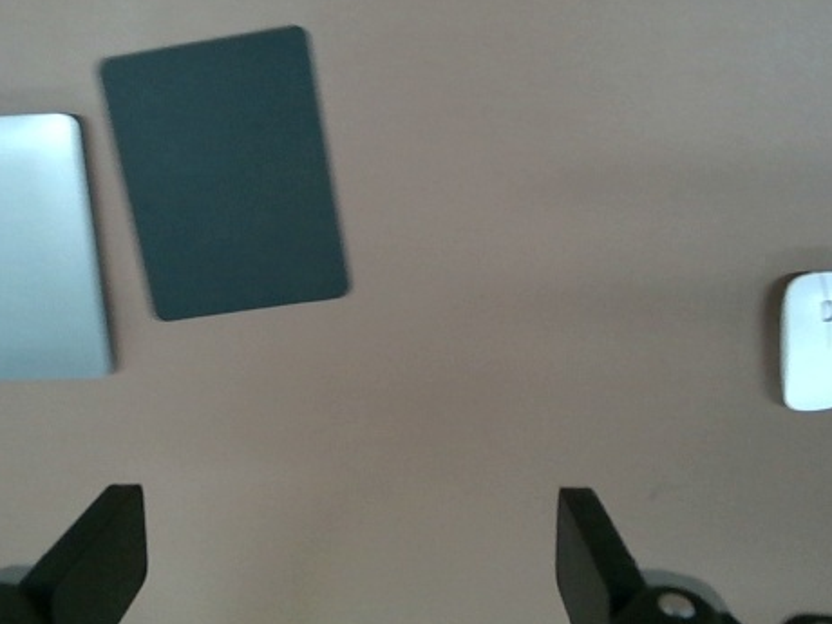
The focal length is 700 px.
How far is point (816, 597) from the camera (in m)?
0.597
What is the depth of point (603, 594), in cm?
11.7
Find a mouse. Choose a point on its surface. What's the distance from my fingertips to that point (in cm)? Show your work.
Where the fingertips would meet: at (350, 524), depth ≈ 16.4 cm
Mouse: at (825, 310), depth ≈ 51.8 cm
Ahead = object depth - fingertip depth = 51.8 - 16.4 = 35.4 cm
Right of the fingertips ≈ 33.1 cm
Down from the fingertips ≈ -2.4 cm
Straight-line distance = √(ahead² + right² + down²) = √(35.4² + 33.1² + (-2.4)²) = 48.5 cm
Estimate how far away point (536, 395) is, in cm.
56.7
